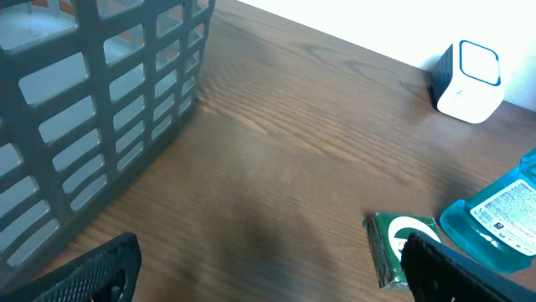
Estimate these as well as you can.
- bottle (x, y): (502,213)
